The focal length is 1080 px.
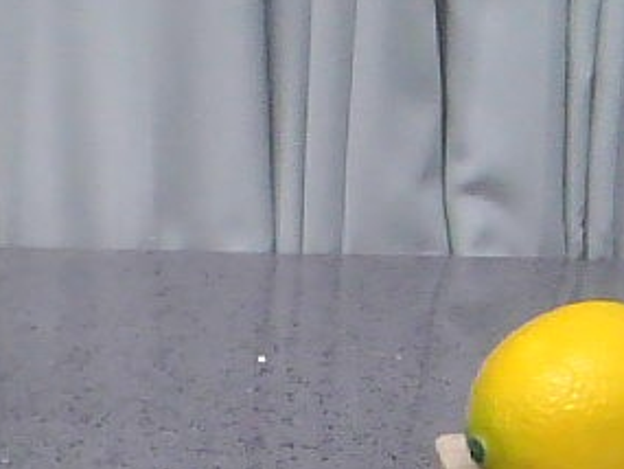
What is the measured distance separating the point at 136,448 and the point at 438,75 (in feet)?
1.25

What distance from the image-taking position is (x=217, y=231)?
28.96 inches

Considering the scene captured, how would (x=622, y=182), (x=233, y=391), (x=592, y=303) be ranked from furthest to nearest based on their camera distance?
(x=622, y=182)
(x=233, y=391)
(x=592, y=303)

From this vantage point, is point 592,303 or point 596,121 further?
point 596,121

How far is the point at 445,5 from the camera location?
73.1cm

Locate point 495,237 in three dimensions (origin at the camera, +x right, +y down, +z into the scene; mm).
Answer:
(127, 3, 751)

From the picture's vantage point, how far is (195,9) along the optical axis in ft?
2.27

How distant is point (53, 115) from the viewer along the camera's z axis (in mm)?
722

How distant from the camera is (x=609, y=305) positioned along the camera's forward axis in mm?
381

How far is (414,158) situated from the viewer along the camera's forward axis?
0.73m

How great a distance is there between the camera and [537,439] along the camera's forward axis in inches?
13.83

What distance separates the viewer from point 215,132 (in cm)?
71.6

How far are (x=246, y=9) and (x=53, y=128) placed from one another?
0.15 meters

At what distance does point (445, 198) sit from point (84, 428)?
0.36 meters

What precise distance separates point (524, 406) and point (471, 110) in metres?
0.40

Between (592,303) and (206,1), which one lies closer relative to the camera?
(592,303)

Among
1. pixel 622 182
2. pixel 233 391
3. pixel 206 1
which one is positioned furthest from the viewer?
pixel 622 182

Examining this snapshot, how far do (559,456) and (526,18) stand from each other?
0.41 metres

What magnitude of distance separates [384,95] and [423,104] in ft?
0.10

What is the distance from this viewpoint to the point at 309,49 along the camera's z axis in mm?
704

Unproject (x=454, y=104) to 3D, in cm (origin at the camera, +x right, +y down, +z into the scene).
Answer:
(9.6, -8.7, 73.7)

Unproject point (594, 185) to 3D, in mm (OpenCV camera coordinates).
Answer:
(191, -33, 737)

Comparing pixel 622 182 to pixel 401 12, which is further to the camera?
pixel 622 182
